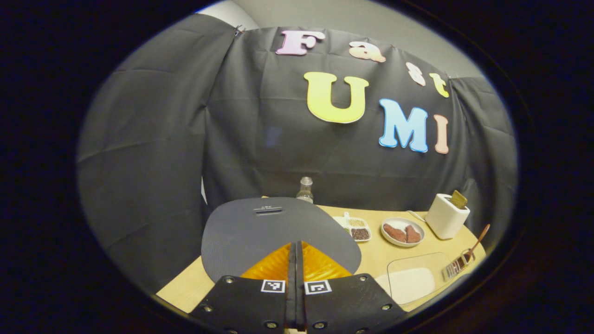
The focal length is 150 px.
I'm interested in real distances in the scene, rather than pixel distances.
distance from the spot at pixel (397, 239) to the spot at pixel (327, 157) is roughly 0.525 metres
Looking at the spot at pixel (340, 240) and the spot at pixel (357, 163), what sits nearer the lens is the spot at pixel (340, 240).
The segment joining the spot at pixel (240, 90) and the spot at pixel (357, 163) has a length of 0.775 metres.
From the spot at pixel (334, 270) to the spot at pixel (398, 136) it is 0.845 metres.
The depth gap between the spot at pixel (397, 239) and the farther spot at pixel (240, 90) is 0.282 metres.
From the camera's viewpoint, the closer of the spot at pixel (334, 270) and the spot at pixel (398, 136) is the spot at pixel (334, 270).
The distance from the camera to the spot at pixel (327, 157) is 0.717 metres.
